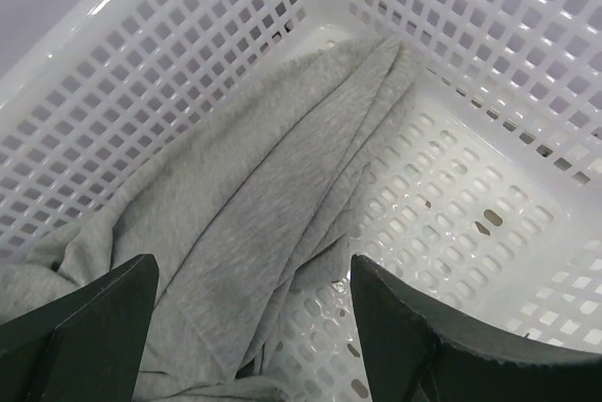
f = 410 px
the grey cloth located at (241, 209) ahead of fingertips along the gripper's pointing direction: 55 mm.
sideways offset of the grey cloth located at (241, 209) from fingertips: Left 9 mm.
